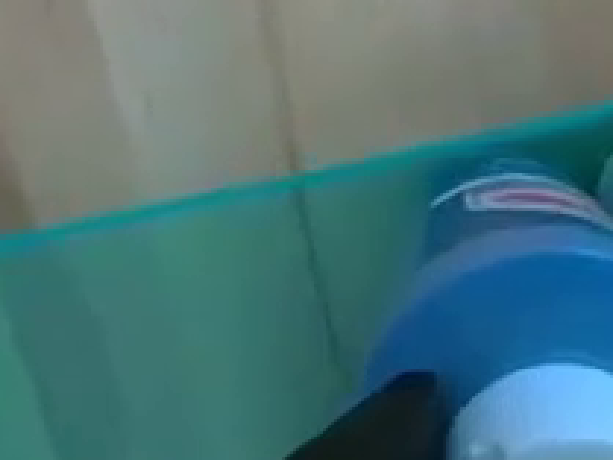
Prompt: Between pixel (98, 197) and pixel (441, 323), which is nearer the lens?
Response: Pixel (441, 323).

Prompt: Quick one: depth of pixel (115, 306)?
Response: 0.265 meters.

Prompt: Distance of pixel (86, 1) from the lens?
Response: 0.254 meters.

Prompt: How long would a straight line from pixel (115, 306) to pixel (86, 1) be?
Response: 0.077 meters.

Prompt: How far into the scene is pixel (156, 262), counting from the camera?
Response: 0.260 meters.

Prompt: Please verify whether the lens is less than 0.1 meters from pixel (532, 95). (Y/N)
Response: N.

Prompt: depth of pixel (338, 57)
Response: 0.243 meters.

